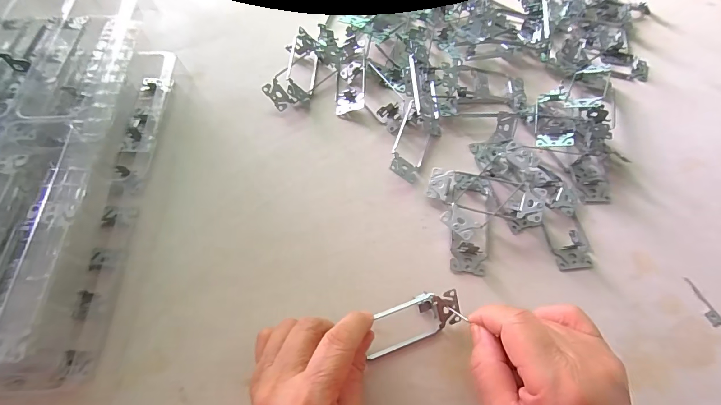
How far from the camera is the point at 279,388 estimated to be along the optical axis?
0.221m

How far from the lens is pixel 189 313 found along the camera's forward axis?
0.296 meters

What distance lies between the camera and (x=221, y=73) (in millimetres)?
418

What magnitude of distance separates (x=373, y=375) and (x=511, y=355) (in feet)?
0.366

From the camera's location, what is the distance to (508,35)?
1.484 feet

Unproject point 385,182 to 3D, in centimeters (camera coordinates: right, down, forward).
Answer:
(2.6, -2.0, 35.6)

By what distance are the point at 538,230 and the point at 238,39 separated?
1.378 ft

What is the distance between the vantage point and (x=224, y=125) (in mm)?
383

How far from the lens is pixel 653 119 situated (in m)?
0.401

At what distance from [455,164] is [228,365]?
282 mm

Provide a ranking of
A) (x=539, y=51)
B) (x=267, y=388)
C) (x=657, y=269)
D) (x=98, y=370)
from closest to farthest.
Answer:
1. (x=267, y=388)
2. (x=98, y=370)
3. (x=657, y=269)
4. (x=539, y=51)

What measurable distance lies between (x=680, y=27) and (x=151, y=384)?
2.420 ft

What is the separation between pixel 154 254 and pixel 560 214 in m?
0.388

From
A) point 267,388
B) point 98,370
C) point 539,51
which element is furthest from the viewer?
point 539,51

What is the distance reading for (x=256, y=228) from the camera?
0.334 meters

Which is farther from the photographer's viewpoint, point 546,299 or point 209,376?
point 546,299

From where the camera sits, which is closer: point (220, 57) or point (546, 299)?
point (546, 299)

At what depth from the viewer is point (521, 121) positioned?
0.398 m

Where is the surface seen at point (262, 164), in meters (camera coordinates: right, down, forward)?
(-0.103, -0.040, 0.364)

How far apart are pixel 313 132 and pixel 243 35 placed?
184mm

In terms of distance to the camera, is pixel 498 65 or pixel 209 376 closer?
pixel 209 376

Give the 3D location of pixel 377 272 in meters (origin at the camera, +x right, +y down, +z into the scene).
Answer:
(0.015, 0.064, 0.317)

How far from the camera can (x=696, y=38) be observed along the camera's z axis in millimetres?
460
